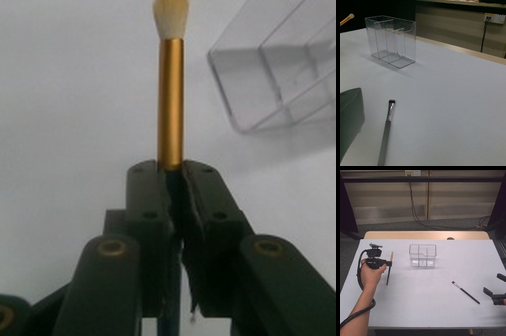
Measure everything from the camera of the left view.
Tell me the distance from the viewpoint to the surface at x=23, y=76. (in centimetres) Leave out the unit. 17.5
Can you estimate how far the surface at x=110, y=9 is from the surface at x=288, y=273? (in centimetres) Leave out the unit. 19.0
what depth is the surface at x=206, y=190 at
(in centimetres) Leave out the unit. 8.8
So how much further back is the surface at x=323, y=118 than the surface at x=29, y=126, then? (in centimetres) Leave out the unit. 6.8
Let me know the depth of the surface at x=288, y=273. (in centimetres) Leave out the unit. 6.6
i need the depth for the surface at x=270, y=171
(in centimetres) Leave out the unit. 21.4
how far is it the surface at x=270, y=171 to the surface at x=206, y=190
(in centimetres) Leave out the unit. 13.5
